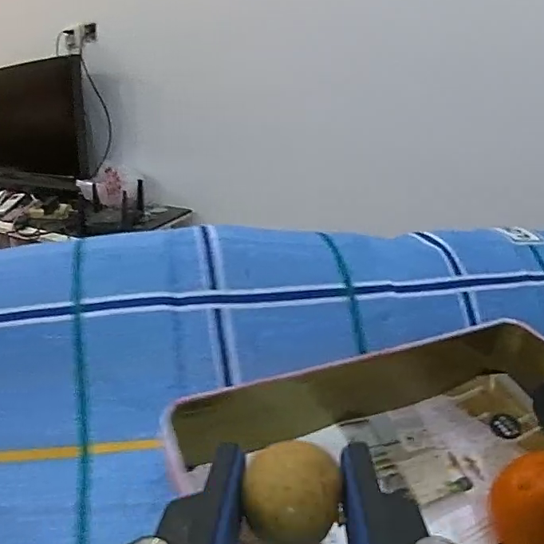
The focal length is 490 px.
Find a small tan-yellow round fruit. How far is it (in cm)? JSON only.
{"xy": [289, 479], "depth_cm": 10.3}
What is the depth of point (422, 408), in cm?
25.9
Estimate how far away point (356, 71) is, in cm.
110.3
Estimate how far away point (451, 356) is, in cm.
25.4
